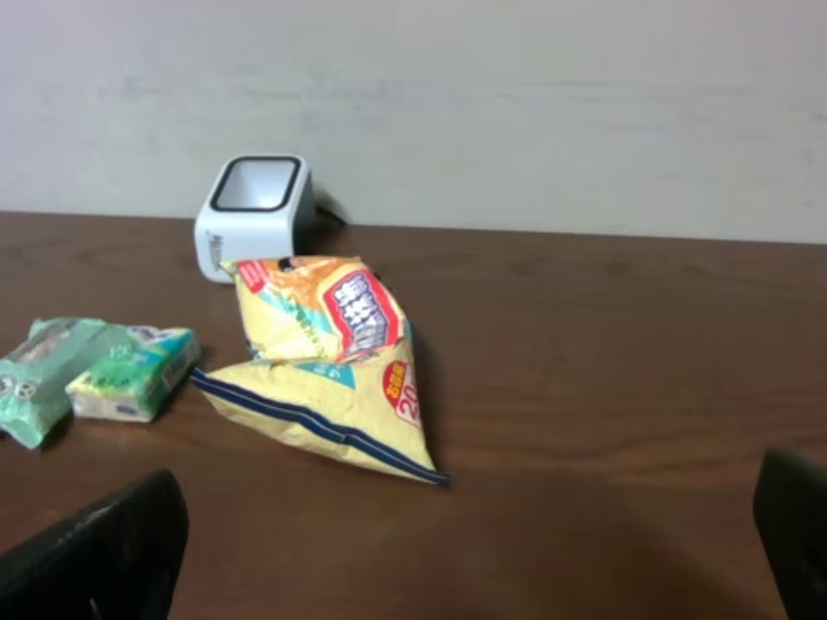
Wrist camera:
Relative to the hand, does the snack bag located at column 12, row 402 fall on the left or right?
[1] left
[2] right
1
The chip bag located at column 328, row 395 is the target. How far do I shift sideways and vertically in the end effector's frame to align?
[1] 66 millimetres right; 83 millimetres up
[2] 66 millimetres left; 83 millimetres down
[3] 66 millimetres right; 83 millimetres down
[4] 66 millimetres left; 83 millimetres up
2
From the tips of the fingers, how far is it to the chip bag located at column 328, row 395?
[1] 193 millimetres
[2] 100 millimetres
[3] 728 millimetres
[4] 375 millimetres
1
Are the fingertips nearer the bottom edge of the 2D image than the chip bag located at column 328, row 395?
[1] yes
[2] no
1
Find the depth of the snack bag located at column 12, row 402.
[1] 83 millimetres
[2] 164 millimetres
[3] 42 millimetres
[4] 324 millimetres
4
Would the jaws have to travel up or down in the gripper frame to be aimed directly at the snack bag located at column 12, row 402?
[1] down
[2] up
1
